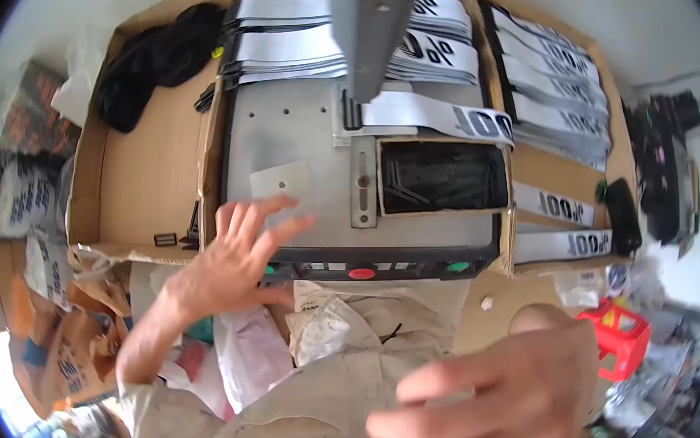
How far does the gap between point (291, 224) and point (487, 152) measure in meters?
0.279

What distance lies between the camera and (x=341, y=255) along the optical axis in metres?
0.347

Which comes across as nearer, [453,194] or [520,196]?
[453,194]

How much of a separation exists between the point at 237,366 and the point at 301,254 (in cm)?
53.7

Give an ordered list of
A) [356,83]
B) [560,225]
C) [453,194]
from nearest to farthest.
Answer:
[356,83] < [453,194] < [560,225]

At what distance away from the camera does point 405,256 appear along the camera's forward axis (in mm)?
344

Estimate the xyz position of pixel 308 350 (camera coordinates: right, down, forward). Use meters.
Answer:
(-0.078, 0.243, 0.442)

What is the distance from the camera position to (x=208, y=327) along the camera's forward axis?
909 millimetres

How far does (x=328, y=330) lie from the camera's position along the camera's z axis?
44.1 cm

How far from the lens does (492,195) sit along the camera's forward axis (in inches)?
12.53

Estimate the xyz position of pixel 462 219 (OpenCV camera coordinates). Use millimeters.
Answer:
(143, 0, 313)

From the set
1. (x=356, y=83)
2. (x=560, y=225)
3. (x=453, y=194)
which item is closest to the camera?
(x=356, y=83)

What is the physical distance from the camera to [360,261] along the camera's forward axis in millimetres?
351

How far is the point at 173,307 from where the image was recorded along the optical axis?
224 mm

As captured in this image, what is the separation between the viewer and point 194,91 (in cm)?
39.5

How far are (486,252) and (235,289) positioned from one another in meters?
0.317

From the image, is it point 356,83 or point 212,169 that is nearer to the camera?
point 356,83

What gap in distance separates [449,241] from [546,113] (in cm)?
31.0

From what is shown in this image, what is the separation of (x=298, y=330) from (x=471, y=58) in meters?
0.532

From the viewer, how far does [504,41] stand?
0.316 metres

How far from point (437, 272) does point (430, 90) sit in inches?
11.21

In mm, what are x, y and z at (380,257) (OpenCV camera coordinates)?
(41, 51, 348)

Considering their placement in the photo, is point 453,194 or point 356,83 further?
point 453,194
